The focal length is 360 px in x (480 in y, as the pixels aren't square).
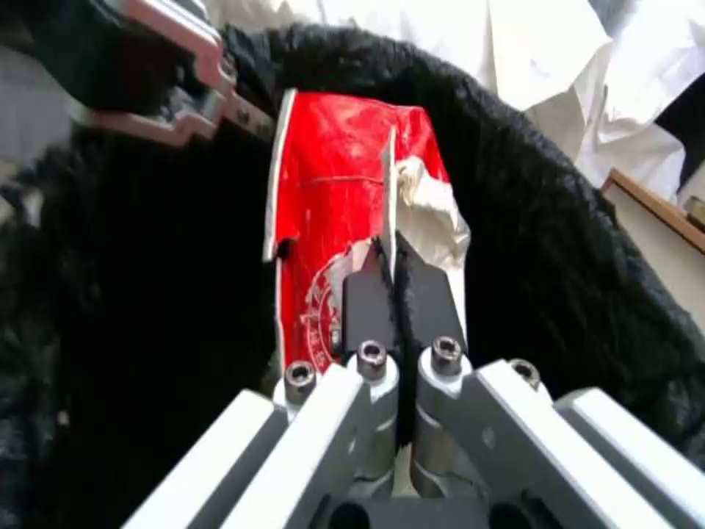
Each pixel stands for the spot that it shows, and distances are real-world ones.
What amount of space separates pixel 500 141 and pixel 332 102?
77 mm

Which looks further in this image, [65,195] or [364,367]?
[65,195]

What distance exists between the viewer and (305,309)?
0.15 meters

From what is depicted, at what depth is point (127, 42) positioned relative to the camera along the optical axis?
120 millimetres

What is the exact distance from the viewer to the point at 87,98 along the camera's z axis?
4.90 inches

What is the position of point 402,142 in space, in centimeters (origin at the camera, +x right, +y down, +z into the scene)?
(2.0, -3.8, 14.9)

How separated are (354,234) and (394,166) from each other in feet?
0.09

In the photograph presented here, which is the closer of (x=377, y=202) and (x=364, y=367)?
(x=364, y=367)

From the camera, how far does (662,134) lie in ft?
2.63

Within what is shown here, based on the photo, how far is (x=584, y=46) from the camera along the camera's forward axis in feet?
1.66

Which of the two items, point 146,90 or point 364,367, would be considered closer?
point 364,367

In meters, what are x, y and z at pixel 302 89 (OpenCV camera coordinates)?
(-0.026, -0.066, 0.181)

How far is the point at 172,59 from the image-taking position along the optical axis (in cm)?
13.6

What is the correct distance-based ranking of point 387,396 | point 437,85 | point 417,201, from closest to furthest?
1. point 387,396
2. point 417,201
3. point 437,85

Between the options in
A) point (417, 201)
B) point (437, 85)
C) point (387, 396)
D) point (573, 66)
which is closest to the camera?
point (387, 396)

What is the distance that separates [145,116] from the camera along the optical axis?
14.2cm

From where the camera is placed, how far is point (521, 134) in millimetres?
157

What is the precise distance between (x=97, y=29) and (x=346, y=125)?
3.58 inches

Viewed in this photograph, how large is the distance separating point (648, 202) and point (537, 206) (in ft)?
2.01

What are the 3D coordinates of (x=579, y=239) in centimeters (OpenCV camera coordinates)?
(9.3, -0.7, 14.8)

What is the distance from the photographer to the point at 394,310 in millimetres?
106

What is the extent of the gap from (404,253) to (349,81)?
8.9 cm

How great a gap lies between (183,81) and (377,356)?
0.12m
